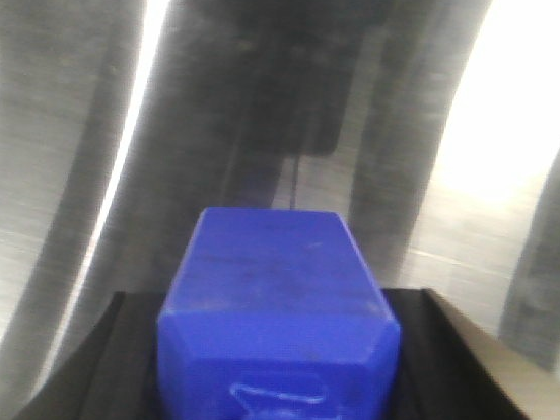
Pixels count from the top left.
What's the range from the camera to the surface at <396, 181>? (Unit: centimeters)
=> Around 23.1 centimeters.
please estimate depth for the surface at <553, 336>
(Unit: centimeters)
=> The camera is 23.6 centimeters from the surface at <553, 336>.
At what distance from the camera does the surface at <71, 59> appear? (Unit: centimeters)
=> The depth is 22.2 centimeters.
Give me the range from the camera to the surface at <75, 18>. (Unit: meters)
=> Its depth is about 0.219 meters.
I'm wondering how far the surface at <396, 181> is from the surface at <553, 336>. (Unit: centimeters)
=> Roughly 10.1 centimeters in a straight line.
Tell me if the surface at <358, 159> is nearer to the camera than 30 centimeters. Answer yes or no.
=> yes
